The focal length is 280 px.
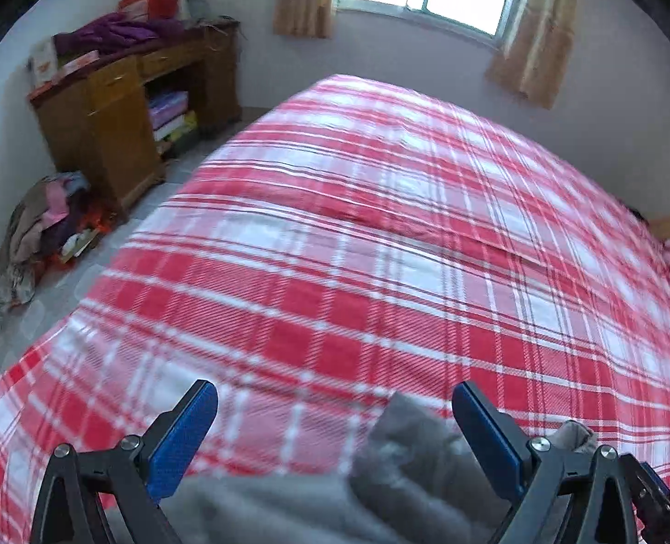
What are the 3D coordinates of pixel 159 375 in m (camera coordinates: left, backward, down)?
(0.129, -0.170, 0.072)

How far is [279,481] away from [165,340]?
0.134 m

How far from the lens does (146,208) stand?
1.093 m

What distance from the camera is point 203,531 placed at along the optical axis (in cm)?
10.7

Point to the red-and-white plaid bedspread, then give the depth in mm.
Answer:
[376, 259], 264 mm

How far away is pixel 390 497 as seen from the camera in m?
0.135

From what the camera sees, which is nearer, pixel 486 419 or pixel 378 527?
pixel 486 419

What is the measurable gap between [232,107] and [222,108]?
0.113 meters

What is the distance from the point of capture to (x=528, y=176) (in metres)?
0.487

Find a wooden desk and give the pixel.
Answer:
(114,117)

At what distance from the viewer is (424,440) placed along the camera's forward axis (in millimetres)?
155

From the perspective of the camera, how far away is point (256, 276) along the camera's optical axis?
9.24 inches

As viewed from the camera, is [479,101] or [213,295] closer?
[213,295]

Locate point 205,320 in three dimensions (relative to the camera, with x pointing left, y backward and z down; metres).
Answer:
(0.100, -0.203, 0.036)

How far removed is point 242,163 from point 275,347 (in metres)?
0.264

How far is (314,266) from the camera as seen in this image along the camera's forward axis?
0.817ft

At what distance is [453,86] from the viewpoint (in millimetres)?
1247

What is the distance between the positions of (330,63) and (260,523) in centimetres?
183.5

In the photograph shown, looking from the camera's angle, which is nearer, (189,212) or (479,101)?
(189,212)
